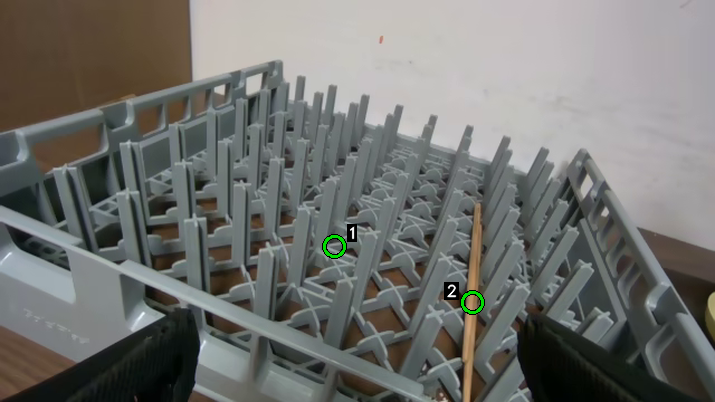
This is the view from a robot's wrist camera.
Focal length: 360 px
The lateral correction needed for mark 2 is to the right.
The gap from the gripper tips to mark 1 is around 26.8 cm.
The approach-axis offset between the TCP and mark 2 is 17.6 cm.
